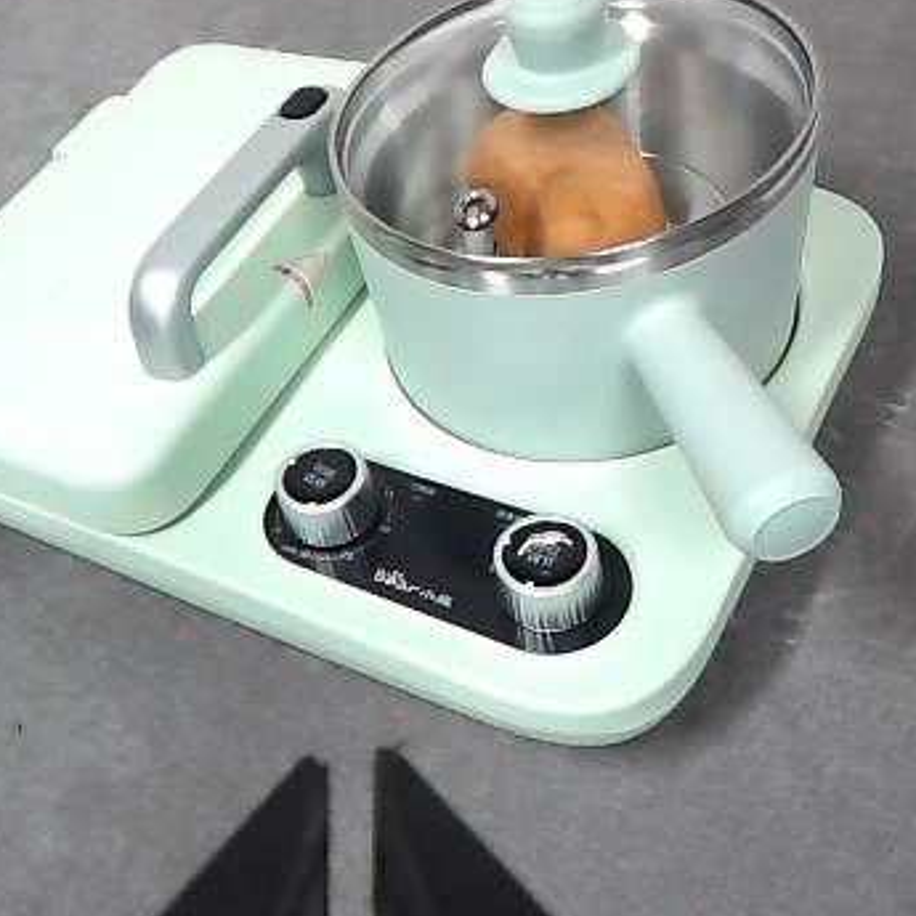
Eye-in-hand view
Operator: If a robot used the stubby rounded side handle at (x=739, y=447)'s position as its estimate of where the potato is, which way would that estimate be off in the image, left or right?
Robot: right
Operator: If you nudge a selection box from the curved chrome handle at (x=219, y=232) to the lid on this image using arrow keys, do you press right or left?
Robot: right
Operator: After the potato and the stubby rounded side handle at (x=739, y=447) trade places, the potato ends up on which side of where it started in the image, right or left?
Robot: right
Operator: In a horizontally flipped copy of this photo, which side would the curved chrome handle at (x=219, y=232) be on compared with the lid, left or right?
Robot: right
